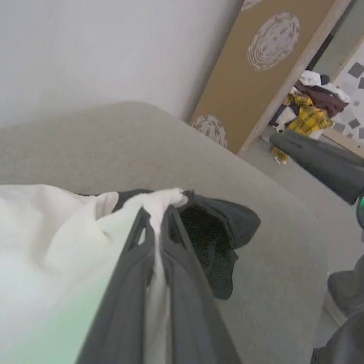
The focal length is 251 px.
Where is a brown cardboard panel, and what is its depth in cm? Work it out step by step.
Location: (263, 65)
Opposite edges: (228, 39), (286, 77)
Span in the image = sqrt((286 - 228)^2 + (77 - 39)^2) = 69 px
Physical span ≈ 23.6 cm
Depth = focal length * physical span / span in the image = 251 * 23.6 / 69 = 85.8 cm
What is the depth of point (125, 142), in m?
0.415
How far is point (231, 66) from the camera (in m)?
0.880
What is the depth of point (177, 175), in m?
0.392
